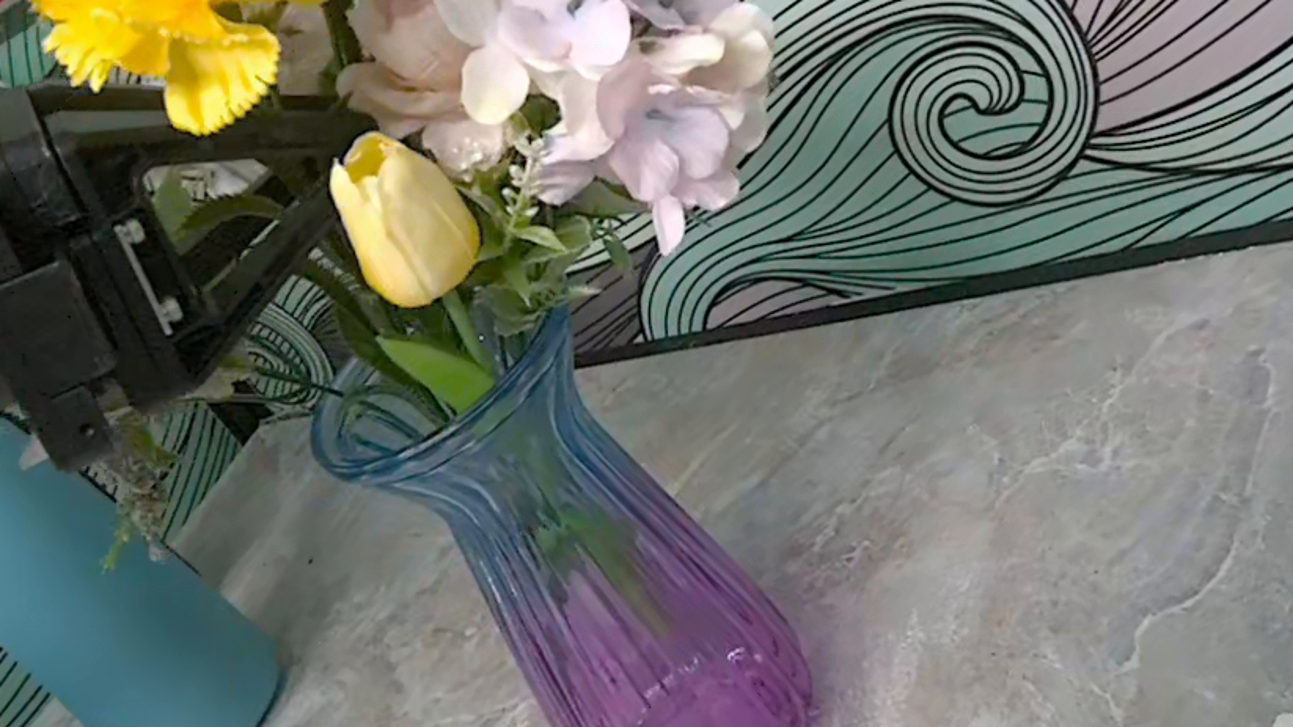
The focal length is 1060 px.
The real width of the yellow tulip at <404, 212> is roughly 30 mm.
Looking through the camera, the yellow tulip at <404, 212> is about 270 mm away.
